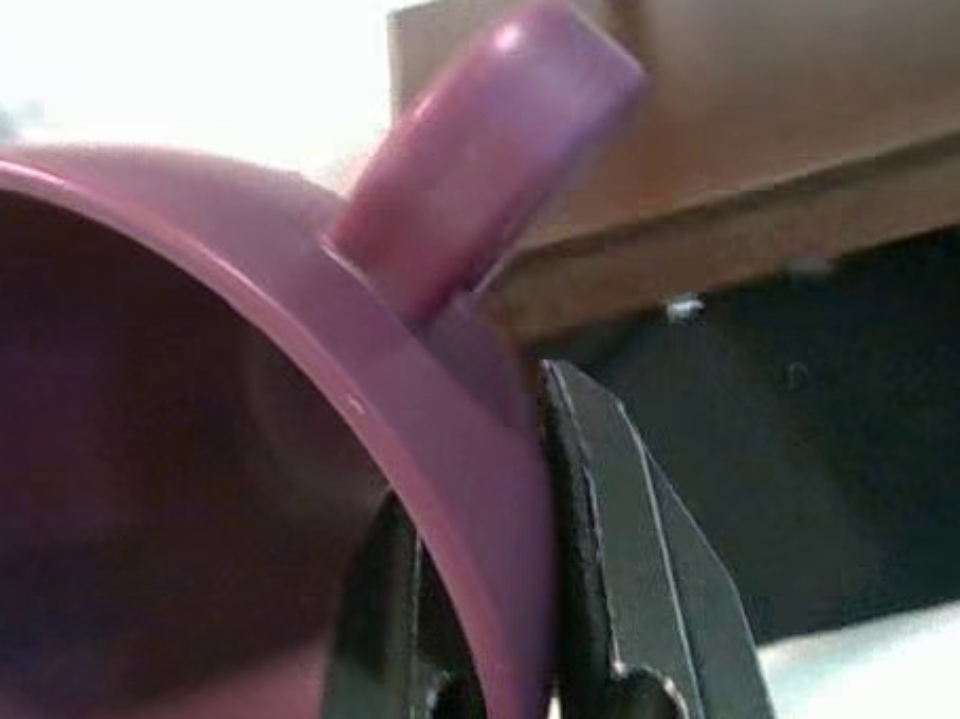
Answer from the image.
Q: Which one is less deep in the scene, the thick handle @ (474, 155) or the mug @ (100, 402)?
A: The thick handle.
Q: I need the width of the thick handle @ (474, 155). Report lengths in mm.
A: 12 mm.
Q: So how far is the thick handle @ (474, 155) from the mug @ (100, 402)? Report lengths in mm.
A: 70 mm.
